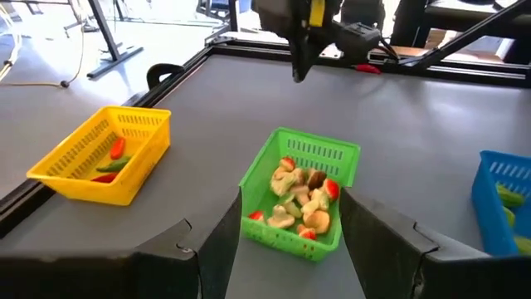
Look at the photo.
Would the centre of the photo get closer to the blue basket at x=504, y=169 if the blue basket at x=504, y=169 were nudged slightly rightward?
No
Assuming grippers parked at each side edge of the image and the closer one picks things up, will the right gripper pick up the blue basket at x=504, y=169?
Yes
